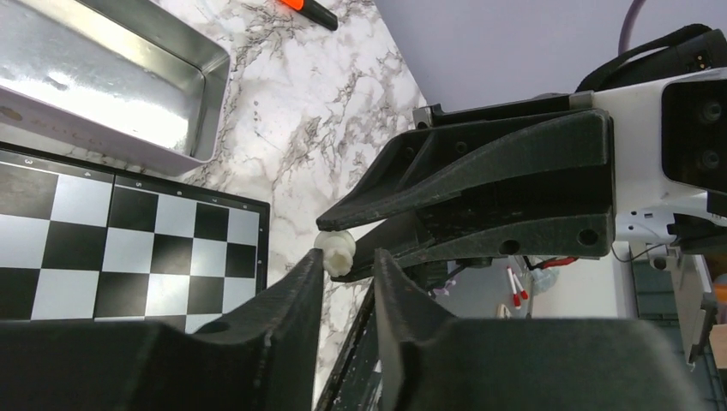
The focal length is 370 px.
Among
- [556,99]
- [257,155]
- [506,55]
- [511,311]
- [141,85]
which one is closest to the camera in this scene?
[556,99]

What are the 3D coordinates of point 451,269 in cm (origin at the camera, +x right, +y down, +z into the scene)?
(15.9, 11.2, 70.0)

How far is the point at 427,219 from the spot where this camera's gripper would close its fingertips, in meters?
0.048

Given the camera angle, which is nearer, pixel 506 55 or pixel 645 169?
pixel 645 169

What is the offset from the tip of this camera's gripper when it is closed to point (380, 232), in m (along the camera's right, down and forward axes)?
(0.014, -0.008, 0.030)

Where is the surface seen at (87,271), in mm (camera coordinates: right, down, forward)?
(-192, 42, 252)

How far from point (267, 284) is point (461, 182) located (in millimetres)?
284

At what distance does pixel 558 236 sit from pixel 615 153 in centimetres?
4.2

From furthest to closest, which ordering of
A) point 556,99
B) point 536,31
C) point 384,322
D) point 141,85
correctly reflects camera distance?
point 536,31, point 141,85, point 556,99, point 384,322

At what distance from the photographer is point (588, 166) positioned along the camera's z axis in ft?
0.520

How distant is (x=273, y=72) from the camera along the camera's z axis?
43.8 cm

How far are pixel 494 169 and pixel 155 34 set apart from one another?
318 mm

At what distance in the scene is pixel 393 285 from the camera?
10.2 centimetres

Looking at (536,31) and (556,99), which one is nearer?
(556,99)

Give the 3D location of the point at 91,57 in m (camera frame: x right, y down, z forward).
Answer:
(-0.216, -0.119, 0.288)

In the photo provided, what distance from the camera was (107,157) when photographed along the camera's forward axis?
0.288m

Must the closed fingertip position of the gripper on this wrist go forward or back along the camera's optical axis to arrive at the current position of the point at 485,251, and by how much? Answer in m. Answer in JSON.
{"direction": "forward", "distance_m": 0.020}

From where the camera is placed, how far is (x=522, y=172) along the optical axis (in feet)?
0.516

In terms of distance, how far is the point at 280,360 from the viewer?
7.2cm

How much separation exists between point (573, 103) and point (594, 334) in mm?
159

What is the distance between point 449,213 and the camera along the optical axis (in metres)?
0.178

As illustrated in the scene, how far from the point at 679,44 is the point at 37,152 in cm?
39.1

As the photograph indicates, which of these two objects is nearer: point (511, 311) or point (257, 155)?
point (257, 155)

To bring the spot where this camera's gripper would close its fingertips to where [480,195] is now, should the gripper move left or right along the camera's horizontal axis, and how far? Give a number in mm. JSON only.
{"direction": "right", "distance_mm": 61}

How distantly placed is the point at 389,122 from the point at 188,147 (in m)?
0.362

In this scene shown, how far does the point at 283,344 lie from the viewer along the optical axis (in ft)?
0.242

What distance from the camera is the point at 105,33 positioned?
30.0cm
